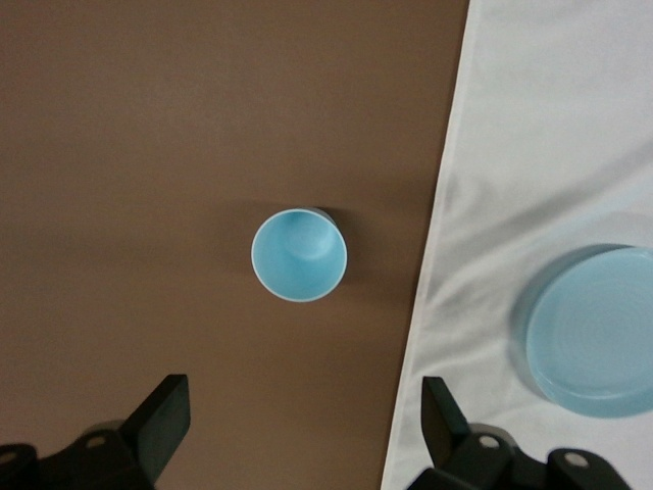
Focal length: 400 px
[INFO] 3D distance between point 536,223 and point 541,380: 16.7 cm
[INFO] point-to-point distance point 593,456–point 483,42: 35.0 cm
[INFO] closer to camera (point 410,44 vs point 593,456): point 593,456
